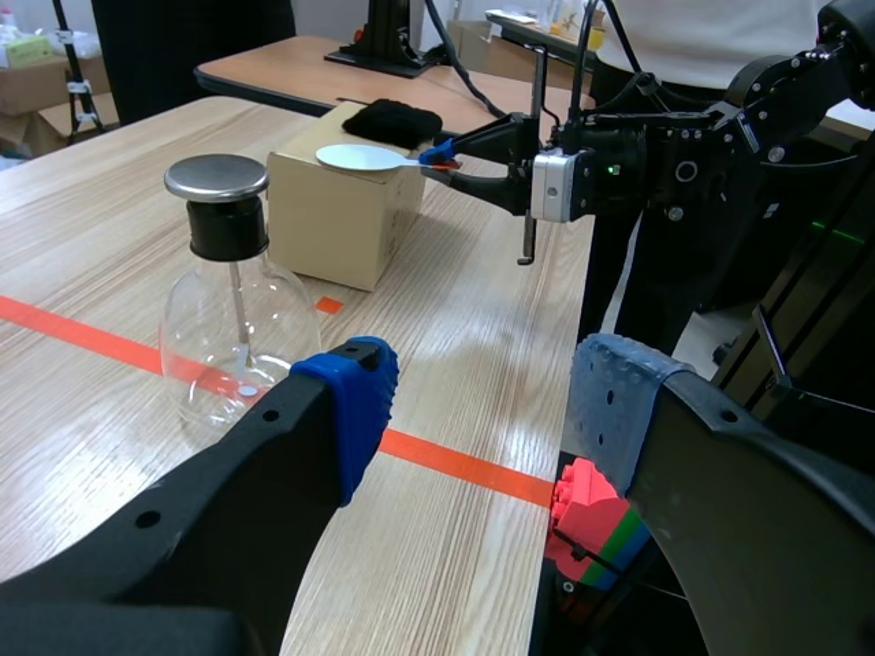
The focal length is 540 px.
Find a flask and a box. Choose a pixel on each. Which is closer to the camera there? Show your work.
Flask: at (238, 321), depth: about 30.5 cm
Box: at (338, 224), depth: about 43.5 cm
Compare the depths: 30.5 < 43.5
Closer to the camera: flask
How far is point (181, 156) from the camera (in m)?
0.61
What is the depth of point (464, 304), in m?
0.48
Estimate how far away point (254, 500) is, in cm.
8.8
